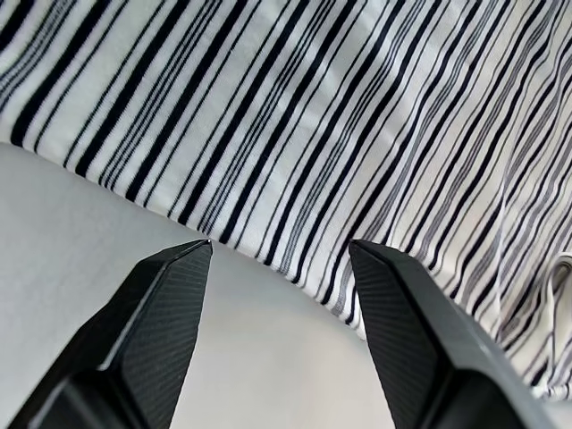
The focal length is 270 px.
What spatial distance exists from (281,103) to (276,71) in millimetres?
13

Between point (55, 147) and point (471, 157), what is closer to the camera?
point (55, 147)

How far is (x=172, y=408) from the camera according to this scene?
0.074 metres

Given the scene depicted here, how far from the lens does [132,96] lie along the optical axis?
10.4cm

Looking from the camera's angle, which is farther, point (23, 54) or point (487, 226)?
point (487, 226)

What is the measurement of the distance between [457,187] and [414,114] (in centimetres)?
5.1

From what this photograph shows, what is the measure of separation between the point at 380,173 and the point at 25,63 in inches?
5.91

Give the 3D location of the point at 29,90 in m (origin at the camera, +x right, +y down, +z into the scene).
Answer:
(-0.090, -0.049, 0.093)

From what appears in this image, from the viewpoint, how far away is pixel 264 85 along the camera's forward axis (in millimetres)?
119

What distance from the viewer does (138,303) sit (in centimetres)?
6.0

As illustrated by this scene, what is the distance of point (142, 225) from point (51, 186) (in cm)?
3.4

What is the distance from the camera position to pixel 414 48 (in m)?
0.138

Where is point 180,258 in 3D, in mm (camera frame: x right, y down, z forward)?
(-30, 8, 78)

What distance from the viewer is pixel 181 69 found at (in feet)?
0.354

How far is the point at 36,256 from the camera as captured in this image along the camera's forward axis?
104 millimetres

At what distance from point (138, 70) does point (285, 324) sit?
0.126 meters

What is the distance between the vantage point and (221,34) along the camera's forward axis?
110 millimetres

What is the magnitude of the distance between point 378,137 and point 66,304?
15.8cm

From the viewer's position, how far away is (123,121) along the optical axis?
0.344 ft

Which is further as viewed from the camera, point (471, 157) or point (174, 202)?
point (471, 157)

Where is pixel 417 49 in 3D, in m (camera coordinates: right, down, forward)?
(0.068, -0.092, 0.138)
